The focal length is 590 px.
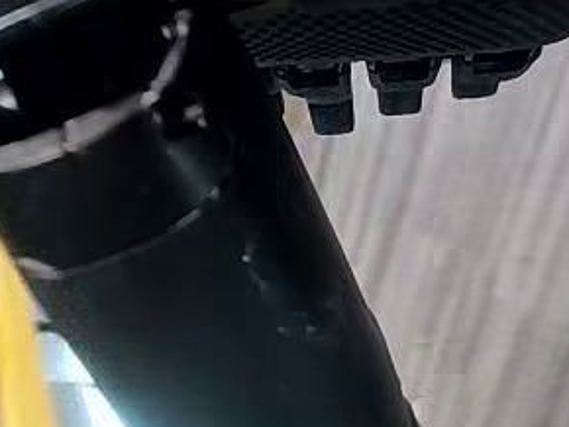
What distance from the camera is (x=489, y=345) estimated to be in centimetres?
79.4

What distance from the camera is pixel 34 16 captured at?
0.055m

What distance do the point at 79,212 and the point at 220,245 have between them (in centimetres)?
1.3

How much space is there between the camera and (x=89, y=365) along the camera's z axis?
6.6cm

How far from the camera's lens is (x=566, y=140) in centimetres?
73.1

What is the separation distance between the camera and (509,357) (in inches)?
29.94

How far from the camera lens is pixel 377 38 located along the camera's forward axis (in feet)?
0.248

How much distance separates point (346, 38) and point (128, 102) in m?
0.033

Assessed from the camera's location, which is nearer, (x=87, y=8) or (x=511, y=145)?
(x=87, y=8)

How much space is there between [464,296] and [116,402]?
83.7 cm

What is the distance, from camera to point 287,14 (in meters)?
0.068

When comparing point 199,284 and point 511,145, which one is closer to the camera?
point 199,284

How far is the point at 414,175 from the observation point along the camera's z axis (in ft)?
3.229

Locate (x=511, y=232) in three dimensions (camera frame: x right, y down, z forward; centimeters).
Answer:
(31.1, 2.3, 78.9)

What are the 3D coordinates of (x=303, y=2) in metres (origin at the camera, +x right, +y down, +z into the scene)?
(0.002, -0.022, 0.065)

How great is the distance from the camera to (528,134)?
783mm

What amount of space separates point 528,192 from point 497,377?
25.5 cm

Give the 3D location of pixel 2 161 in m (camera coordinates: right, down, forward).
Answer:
(-0.024, -0.004, 0.055)
